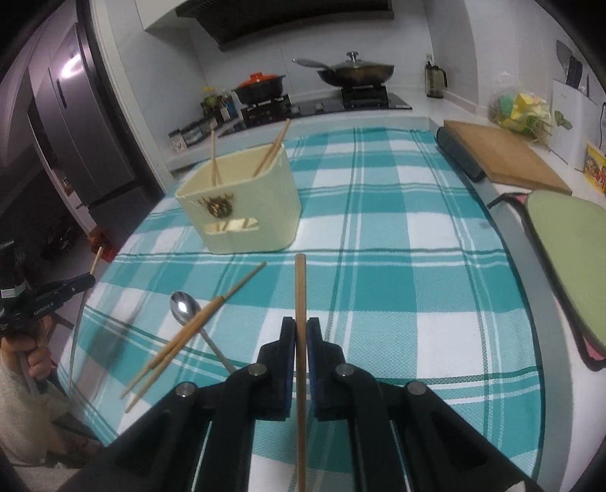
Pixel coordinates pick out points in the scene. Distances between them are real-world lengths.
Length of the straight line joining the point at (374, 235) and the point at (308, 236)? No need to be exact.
Between the point at (374, 235) and the point at (308, 236), the distance is 10cm.

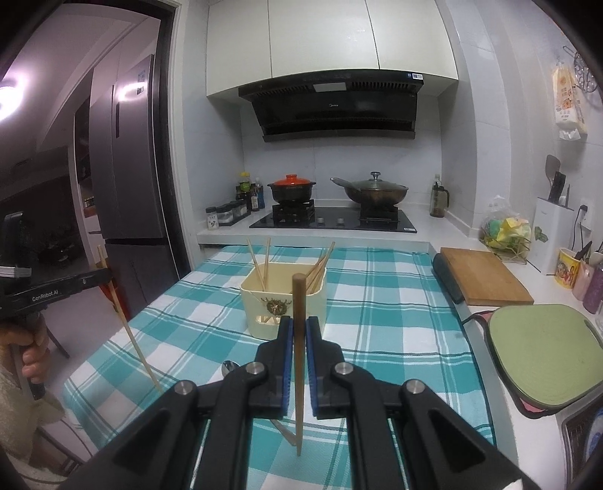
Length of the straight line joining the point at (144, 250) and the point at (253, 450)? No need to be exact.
Between the point at (144, 250) and the point at (253, 450), the distance is 127cm.

